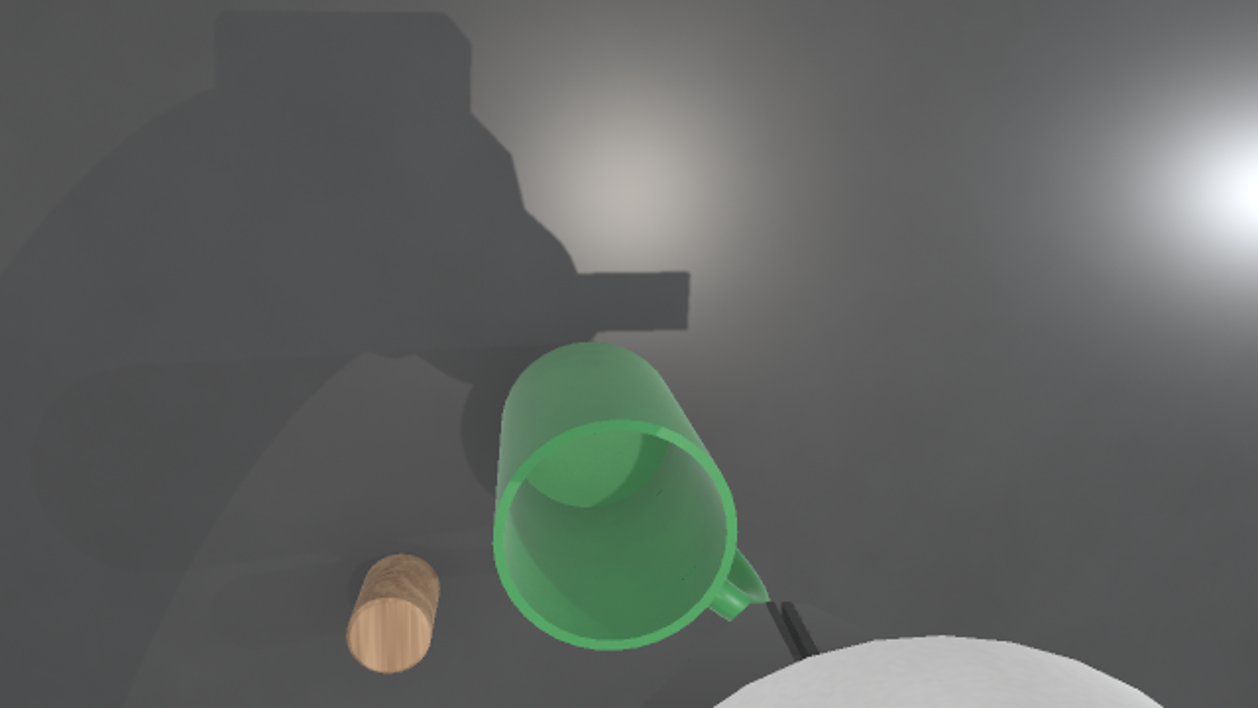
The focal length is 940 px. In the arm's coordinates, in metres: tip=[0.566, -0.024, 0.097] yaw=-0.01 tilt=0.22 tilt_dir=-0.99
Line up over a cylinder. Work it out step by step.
Cylinder: at (394, 614)
Spot straight below the gripper: (670, 438)
Offset right in the image ≈ -0.086 m
Offset up in the image ≈ -0.081 m
Image right, in the arm's axes = (cos(yaw), sin(yaw)) = (cos(-0.01), sin(-0.01)) = (1.000, -0.010)
Image up, in the arm's axes = (-sin(yaw), cos(yaw)) = (0.010, 1.000)
Move = offset right × image right + offset up × image up = -0.086 × (1.000, -0.010) + (-0.081) × (0.010, 1.000) = (-0.087, -0.080) m
Goal = tip + move = (0.566, -0.024) + (-0.087, -0.080) = (0.479, -0.104) m
Length of the move = √((-0.087)² + (-0.080)²) = 0.118 m
Lined up before the move (within 0.02 m)? 0.118 ≥ 0.02, so no
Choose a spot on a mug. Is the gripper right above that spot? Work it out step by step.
Mug: at (612, 506)
Spot straight below the gripper: (670, 438)
Offset right in the image ≈ -0.006 m
Offset up in the image ≈ -0.057 m
Image right, in the arm's axes = (cos(yaw), sin(yaw)) = (cos(-0.01), sin(-0.01)) = (1.000, -0.010)
Image up, in the arm's axes = (-sin(yaw), cos(yaw)) = (0.010, 1.000)
Move = offset right × image right + offset up × image up = -0.006 × (1.000, -0.010) + (-0.057) × (0.010, 1.000) = (-0.007, -0.057) m
Goal = tip + move = (0.566, -0.024) + (-0.007, -0.057) = (0.559, -0.081) m
Length of the move = √((-0.007)² + (-0.057)²) = 0.057 m
Lined up (within 0.02 m)? 0.057 ≥ 0.02, so no
